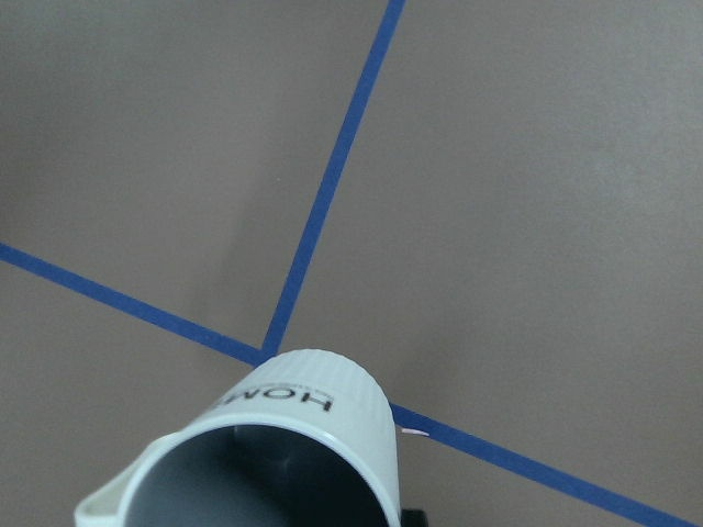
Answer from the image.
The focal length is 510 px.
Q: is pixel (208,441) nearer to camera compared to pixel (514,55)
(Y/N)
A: Y
